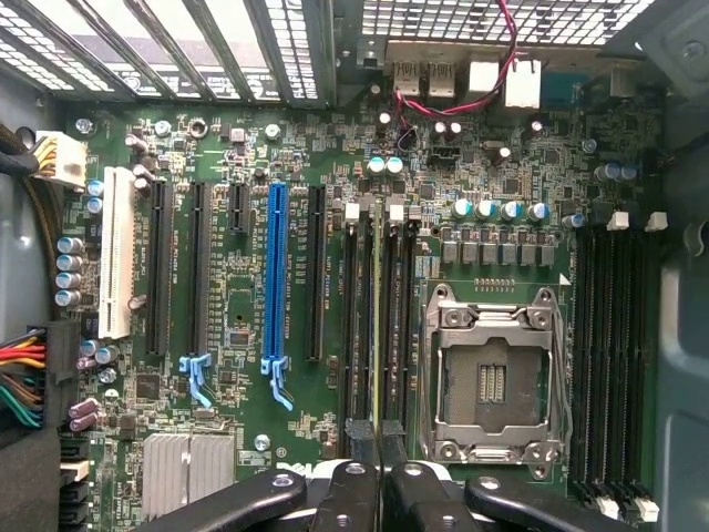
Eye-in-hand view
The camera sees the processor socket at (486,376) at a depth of 234 millimeters.
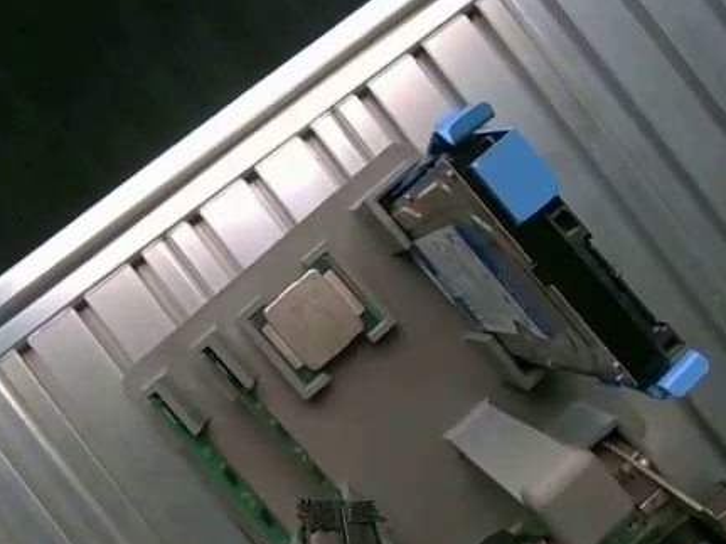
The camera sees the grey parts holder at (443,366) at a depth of 373 millimeters.
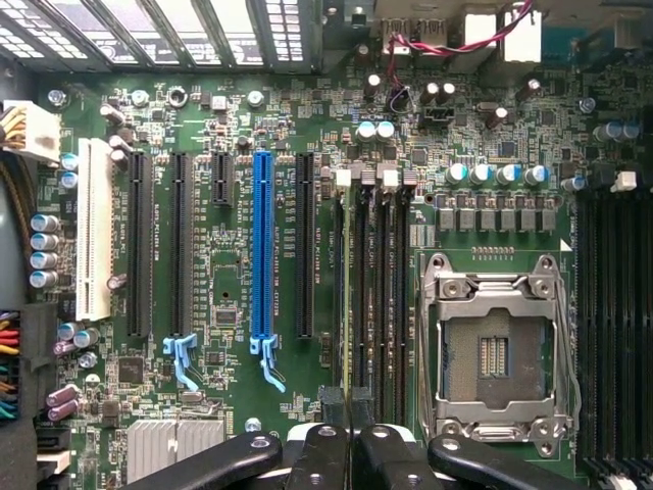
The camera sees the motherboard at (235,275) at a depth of 204 millimeters.
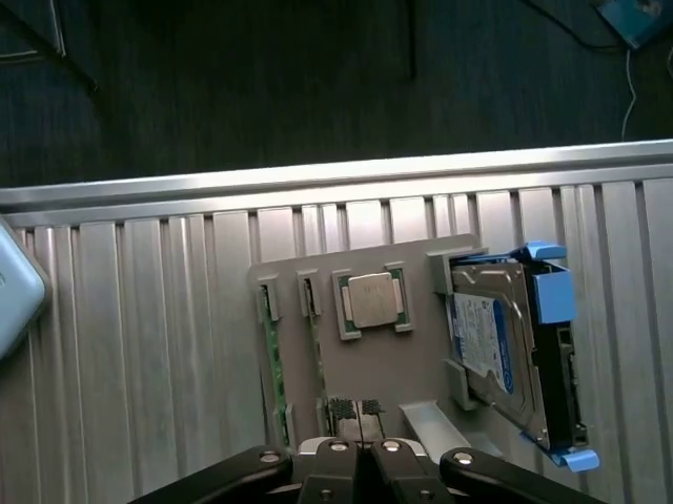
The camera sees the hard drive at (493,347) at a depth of 269 millimeters.
